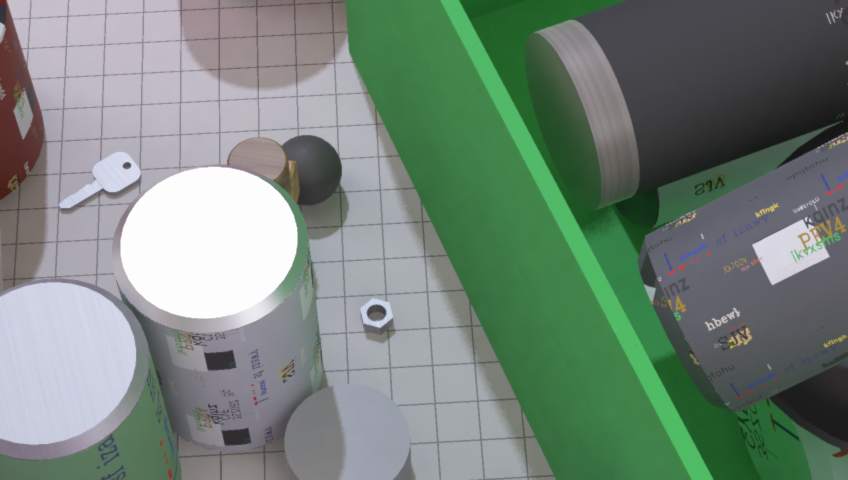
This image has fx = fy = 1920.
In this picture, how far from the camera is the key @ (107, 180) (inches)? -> From the lens, the key @ (107, 180) is about 33.9 inches away.
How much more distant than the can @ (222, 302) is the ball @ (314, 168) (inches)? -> Taking the can @ (222, 302) as the reference, the ball @ (314, 168) is farther away by 5.0 inches.
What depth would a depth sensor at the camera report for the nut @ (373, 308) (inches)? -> The nut @ (373, 308) sits 32.5 inches from the camera.
